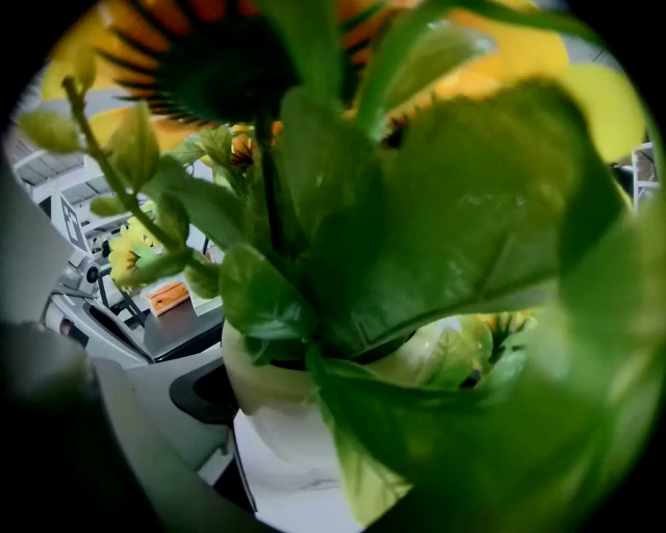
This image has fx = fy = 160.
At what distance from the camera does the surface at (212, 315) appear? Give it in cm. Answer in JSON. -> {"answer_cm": 39.7}
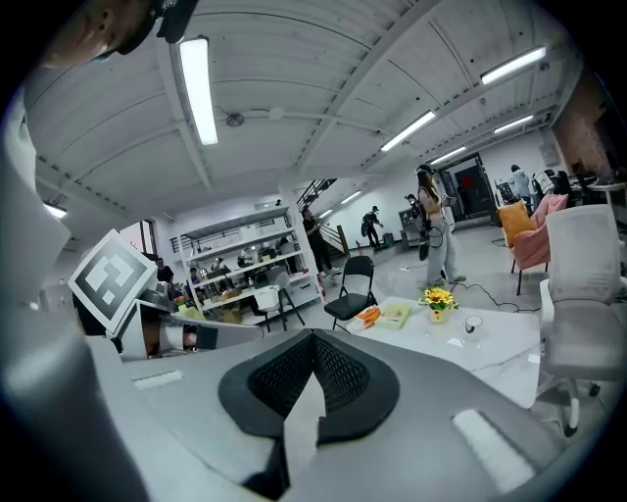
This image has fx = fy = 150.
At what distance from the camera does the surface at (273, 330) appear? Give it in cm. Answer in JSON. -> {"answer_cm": 205.0}
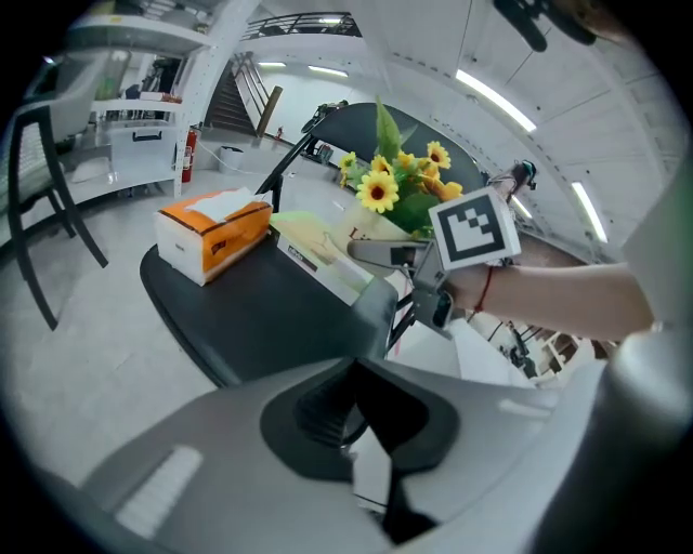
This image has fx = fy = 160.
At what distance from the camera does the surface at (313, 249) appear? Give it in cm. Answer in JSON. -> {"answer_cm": 28.3}
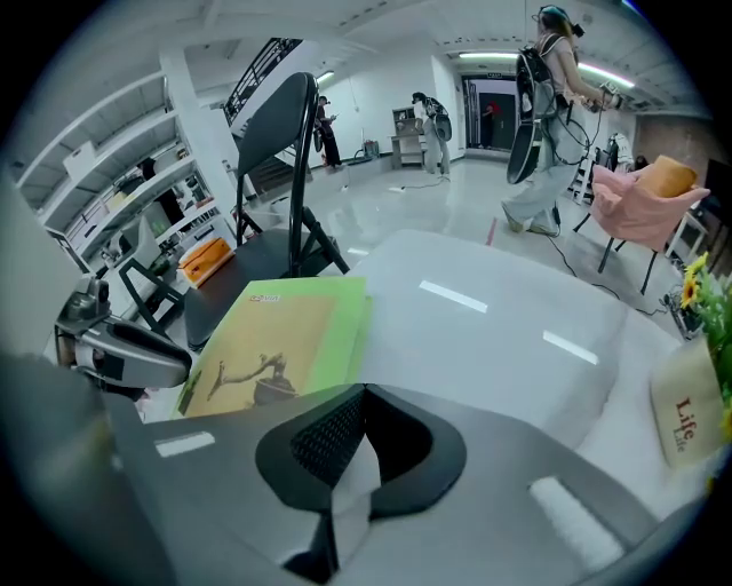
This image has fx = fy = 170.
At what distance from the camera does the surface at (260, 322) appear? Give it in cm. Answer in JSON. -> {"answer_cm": 15.8}
